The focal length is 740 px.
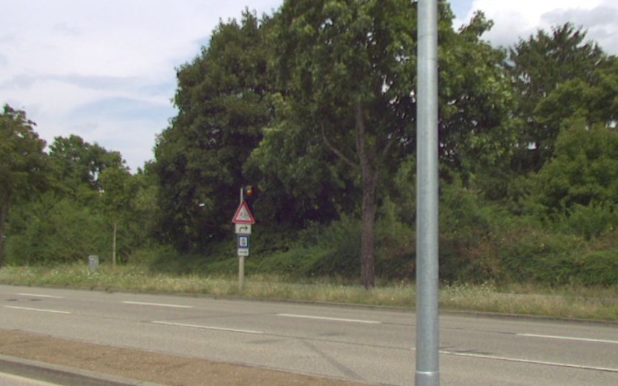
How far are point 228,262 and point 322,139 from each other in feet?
37.6

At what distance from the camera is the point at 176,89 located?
36.5 meters

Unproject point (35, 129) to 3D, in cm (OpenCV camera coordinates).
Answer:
(-1463, -330, 3933)

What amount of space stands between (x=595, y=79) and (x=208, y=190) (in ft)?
88.3

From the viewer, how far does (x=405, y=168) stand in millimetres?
25476

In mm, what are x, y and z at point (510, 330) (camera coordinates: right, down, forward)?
(3994, 2674, 14794)

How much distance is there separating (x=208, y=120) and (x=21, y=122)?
40.2 ft

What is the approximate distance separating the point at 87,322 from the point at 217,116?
1931cm

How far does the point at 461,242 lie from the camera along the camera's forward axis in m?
27.0

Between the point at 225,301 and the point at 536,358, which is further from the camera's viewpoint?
the point at 225,301

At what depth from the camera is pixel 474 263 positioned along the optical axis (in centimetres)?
2611

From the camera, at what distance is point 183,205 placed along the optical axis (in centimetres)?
3378

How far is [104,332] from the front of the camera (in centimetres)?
1284

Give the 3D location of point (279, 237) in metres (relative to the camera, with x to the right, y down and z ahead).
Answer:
(-1.34, 1.90, 32.65)

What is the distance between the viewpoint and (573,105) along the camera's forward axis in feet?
146

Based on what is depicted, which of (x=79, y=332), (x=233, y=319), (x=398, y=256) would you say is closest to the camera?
(x=79, y=332)

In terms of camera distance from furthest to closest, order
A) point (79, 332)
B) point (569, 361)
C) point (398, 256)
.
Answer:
point (398, 256) → point (79, 332) → point (569, 361)

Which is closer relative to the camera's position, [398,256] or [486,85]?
[486,85]

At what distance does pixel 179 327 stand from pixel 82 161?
67252mm

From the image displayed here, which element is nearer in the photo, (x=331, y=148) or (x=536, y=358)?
(x=536, y=358)

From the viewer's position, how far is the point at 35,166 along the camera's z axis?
39.3 meters

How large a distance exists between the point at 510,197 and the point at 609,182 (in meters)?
8.03

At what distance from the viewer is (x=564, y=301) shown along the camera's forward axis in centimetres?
1909
